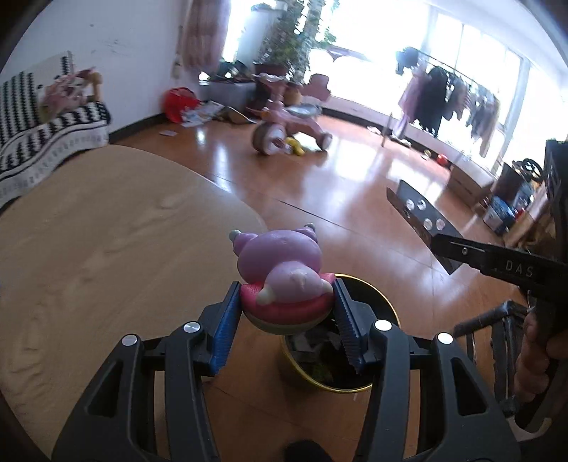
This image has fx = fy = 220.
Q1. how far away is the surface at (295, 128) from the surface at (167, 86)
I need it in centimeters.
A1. ~137 cm

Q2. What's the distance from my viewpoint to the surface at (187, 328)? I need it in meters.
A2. ~0.07 m

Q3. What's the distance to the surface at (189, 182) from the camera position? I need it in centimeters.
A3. ~29 cm

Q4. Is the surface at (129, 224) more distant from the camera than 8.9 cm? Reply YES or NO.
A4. YES

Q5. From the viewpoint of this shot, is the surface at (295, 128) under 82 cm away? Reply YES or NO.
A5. NO

